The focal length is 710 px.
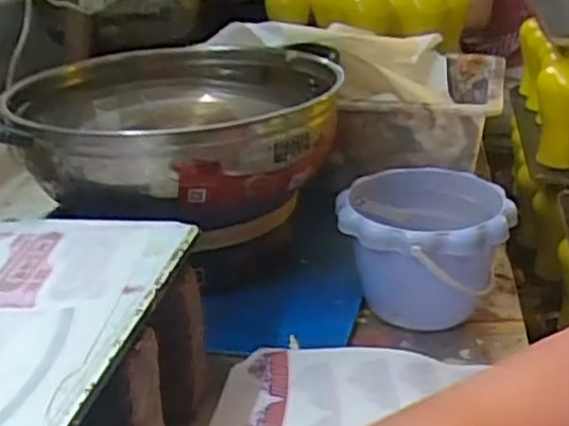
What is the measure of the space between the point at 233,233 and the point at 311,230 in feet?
0.338

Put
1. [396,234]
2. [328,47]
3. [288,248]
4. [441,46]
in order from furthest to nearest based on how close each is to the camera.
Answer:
[441,46] > [328,47] > [288,248] > [396,234]

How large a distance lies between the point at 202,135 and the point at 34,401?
267 mm

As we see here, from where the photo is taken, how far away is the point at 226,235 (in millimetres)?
681

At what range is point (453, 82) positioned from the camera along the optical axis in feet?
3.977

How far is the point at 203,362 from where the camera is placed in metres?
0.607

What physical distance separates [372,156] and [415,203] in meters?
0.214

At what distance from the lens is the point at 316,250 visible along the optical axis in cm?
75.8

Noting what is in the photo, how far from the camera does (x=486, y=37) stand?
2705mm

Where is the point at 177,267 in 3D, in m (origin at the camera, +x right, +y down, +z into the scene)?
(-0.076, 0.039, 0.507)

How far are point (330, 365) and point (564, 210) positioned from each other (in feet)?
2.265

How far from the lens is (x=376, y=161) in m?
0.954

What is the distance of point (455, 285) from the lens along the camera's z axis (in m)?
0.615

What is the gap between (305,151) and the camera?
25.63 inches

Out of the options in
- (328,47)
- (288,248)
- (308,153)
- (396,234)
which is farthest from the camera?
(328,47)

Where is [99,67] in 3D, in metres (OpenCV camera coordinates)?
(-0.228, -0.180, 0.883)

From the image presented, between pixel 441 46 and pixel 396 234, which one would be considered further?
pixel 441 46

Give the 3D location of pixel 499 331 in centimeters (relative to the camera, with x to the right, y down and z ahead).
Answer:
(20.2, 11.2, 65.8)

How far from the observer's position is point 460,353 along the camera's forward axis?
624mm

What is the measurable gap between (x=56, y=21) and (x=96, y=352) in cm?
91.2

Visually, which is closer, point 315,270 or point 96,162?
point 96,162

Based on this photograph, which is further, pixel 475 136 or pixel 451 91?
pixel 451 91

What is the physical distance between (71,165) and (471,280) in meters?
0.356
